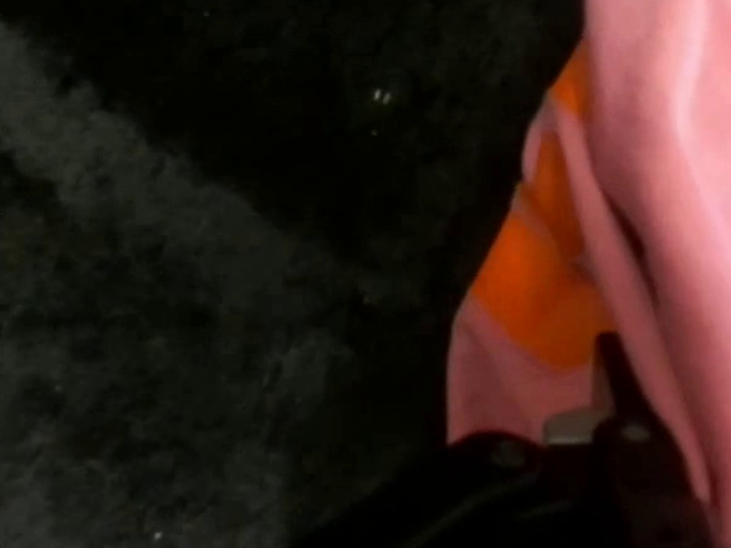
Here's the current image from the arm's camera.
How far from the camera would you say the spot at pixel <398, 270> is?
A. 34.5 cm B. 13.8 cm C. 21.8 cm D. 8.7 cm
C

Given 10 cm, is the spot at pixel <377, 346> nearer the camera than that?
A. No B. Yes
A

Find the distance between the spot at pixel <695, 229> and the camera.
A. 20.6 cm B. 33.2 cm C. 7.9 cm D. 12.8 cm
D

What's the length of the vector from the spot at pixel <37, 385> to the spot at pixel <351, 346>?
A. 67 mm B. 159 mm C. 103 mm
A

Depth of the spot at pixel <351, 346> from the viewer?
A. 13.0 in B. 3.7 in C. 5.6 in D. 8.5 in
D

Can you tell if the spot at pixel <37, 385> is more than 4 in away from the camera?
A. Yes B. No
A

